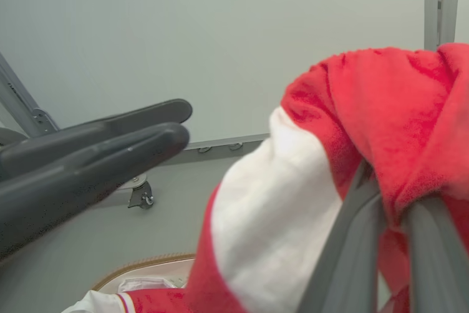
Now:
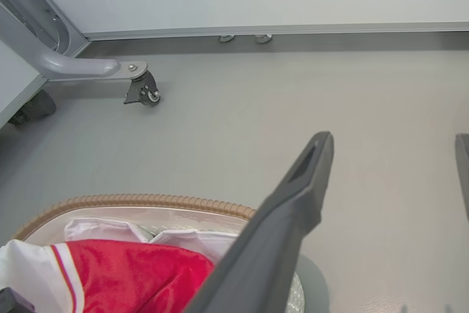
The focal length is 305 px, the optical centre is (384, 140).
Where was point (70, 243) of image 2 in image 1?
[128, 292]
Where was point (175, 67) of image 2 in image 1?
[165, 176]
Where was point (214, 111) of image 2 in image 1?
[202, 205]
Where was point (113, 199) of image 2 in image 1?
[158, 259]
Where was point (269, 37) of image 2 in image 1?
[240, 145]
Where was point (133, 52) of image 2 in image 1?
hidden
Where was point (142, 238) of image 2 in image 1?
[174, 286]
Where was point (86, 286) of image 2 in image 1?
out of view
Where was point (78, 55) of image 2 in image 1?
hidden
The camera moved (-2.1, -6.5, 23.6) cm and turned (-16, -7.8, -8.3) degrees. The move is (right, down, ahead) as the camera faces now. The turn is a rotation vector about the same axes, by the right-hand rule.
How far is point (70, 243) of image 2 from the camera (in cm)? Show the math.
In image 1: (128, 292)
Lens distortion: too large to triangulate
Depth ≈ 29.2 cm
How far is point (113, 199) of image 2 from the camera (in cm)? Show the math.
In image 1: (158, 259)
Lens distortion: too large to triangulate
Depth ≈ 30.8 cm
